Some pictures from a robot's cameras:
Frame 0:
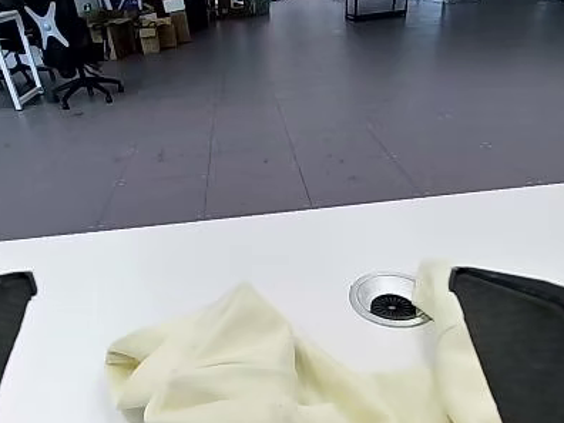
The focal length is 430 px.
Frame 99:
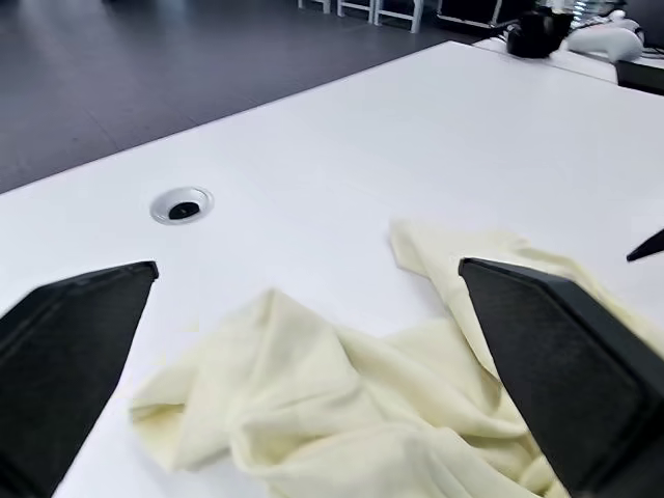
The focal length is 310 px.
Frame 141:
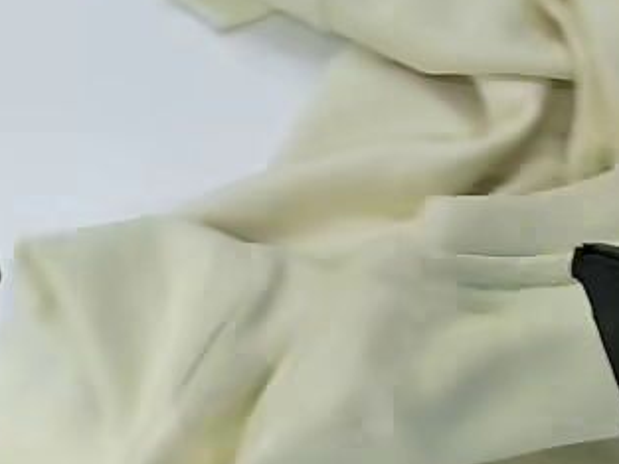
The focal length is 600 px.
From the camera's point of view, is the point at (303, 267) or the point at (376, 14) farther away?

the point at (376, 14)

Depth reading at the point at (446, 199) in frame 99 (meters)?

0.354m

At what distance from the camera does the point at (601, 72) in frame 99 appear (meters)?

0.672m

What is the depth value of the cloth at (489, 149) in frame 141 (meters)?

0.170m

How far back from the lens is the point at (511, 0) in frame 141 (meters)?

0.206m

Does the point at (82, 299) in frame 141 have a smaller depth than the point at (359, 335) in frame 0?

yes

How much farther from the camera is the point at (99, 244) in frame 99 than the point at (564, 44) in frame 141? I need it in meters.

0.113m

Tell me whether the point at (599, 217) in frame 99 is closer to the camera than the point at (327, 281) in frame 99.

no

